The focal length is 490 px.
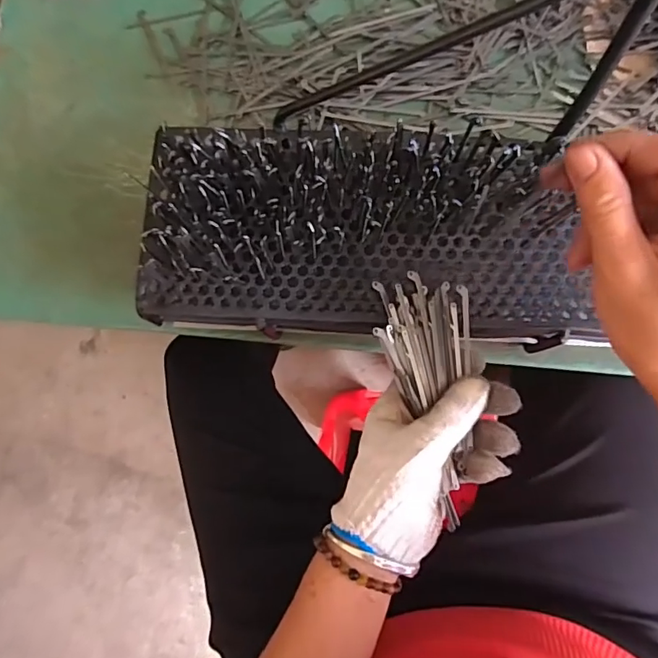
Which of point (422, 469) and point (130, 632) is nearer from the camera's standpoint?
point (422, 469)

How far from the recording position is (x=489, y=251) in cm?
35.3

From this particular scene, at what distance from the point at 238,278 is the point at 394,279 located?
4.39 inches

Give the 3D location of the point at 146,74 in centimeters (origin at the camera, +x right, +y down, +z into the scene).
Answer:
(-17.8, -24.9, 47.6)

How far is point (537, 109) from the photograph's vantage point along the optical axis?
17.56 inches

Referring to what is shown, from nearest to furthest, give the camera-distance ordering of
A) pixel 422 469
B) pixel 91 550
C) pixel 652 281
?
pixel 652 281, pixel 422 469, pixel 91 550

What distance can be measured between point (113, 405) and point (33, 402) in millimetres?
171

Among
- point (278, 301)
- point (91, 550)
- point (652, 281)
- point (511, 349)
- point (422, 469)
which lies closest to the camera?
point (652, 281)

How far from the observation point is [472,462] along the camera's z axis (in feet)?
1.03

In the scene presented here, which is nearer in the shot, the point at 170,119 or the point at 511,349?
the point at 511,349

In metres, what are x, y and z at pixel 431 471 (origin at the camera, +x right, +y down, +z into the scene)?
(0.061, 0.085, 0.296)

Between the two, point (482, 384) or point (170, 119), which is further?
point (170, 119)

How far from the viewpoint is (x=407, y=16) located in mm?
462

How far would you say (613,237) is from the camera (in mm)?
219

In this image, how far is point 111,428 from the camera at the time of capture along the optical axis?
3.526 feet

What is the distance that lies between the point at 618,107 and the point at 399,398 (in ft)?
1.12

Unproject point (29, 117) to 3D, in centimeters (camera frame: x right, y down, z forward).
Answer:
(-29.2, -20.6, 47.6)

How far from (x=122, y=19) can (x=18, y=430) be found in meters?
0.90

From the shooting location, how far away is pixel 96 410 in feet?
3.63

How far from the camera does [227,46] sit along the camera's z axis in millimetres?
472

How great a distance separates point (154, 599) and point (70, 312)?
0.82m

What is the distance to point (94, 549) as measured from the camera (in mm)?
1032

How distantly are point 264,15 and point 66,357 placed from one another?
2.888 ft
